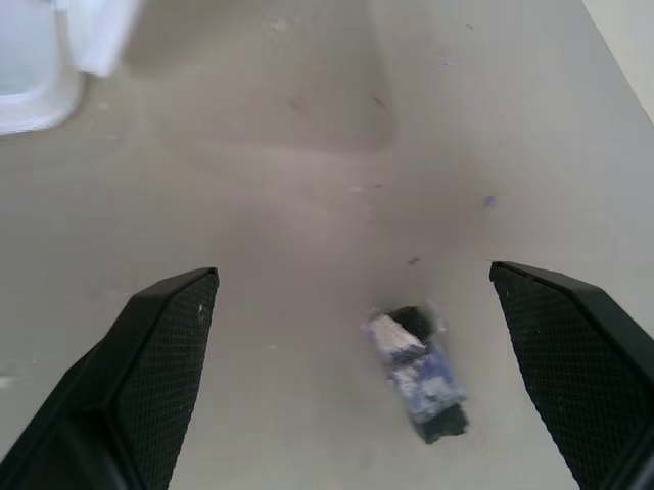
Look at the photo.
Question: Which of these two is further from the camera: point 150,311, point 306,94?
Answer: point 306,94

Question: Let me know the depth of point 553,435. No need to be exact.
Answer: 8 cm

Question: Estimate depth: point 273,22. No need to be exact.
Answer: 17 cm

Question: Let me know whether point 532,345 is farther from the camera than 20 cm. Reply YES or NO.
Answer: NO

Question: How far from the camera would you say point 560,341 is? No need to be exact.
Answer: 7 cm

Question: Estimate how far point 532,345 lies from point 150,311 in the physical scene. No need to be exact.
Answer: 8 cm

